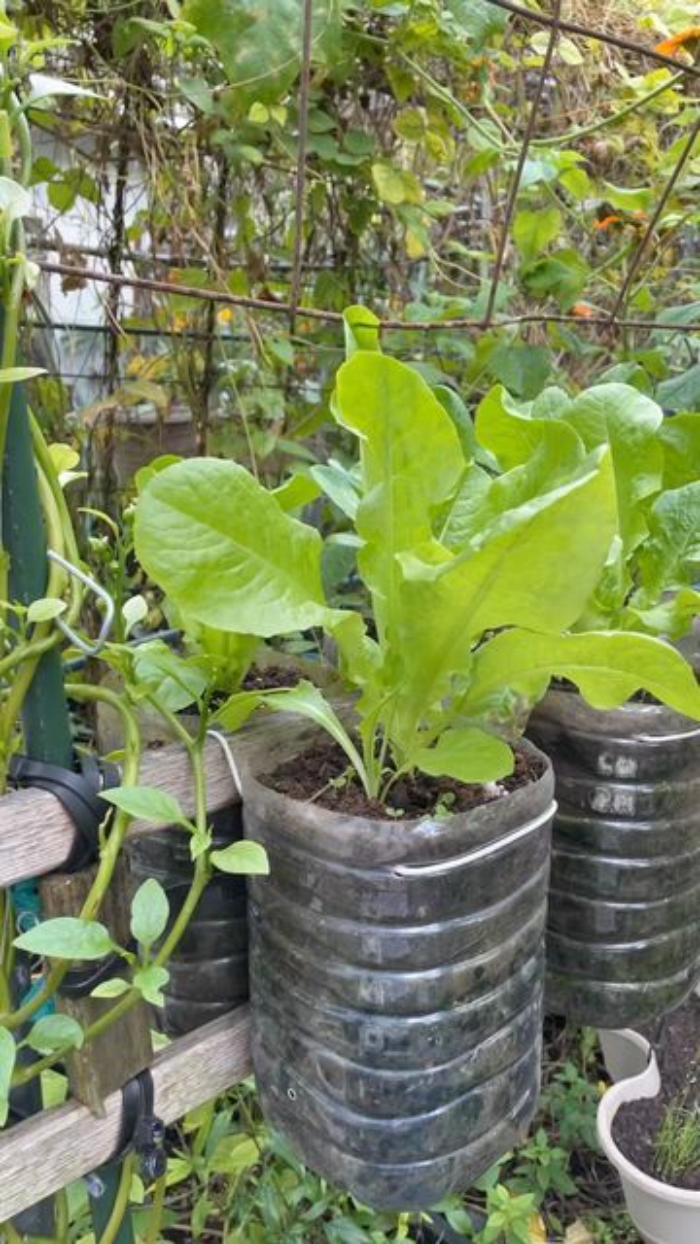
The distance between the camera and the black zip tie @ (72,799) comes out to 72.8 cm.
The 3D distance between the vine stem @ (179,922) and the surface at (580,865) comes to 28.5 cm.
The direct distance between the black zip tie @ (72,799) and the wooden plank @ (133,1025) works out to 15.0 cm.
Relative to the camera, the plastic bottle planter @ (401,990) sits at a depth of 73.6 cm.
In this photo, of the wooden plank @ (133,1025) and the surface at (168,488), the more distant one is the wooden plank @ (133,1025).
From the camera's viewpoint, the farther of the surface at (580,865) and the surface at (310,869) is the surface at (580,865).
From the viewpoint of this photo, the surface at (442,906) is 73.5 cm away.
From the viewpoint of this photo, the vine stem @ (179,922) is 74.7 cm away.
